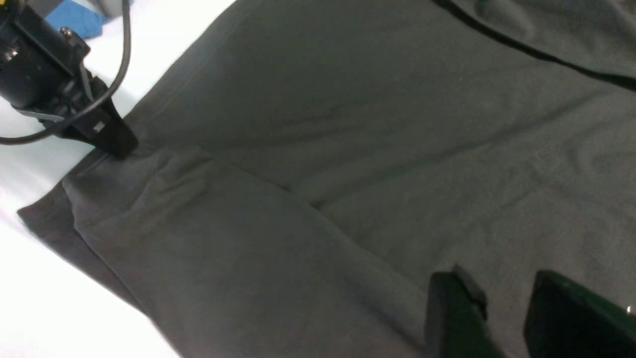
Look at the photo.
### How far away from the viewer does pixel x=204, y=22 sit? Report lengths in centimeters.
Roughly 49.9 centimeters.

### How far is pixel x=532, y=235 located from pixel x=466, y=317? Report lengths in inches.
Approximately 10.8 inches.

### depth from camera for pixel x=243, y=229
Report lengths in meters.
It's 0.369 meters away.

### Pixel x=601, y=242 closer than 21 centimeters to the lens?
no

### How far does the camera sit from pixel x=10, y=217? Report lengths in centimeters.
It's roughly 40.9 centimeters from the lens.

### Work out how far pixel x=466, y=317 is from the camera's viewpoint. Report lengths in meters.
Approximately 0.090 meters.

